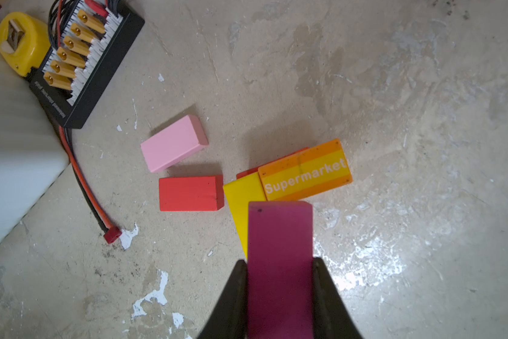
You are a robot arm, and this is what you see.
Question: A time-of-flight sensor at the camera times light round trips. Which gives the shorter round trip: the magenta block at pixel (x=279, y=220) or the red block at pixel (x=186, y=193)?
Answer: the magenta block

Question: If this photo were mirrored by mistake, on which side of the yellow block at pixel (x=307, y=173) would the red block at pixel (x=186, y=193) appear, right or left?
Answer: right

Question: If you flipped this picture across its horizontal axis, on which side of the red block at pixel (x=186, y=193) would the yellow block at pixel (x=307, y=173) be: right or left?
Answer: right

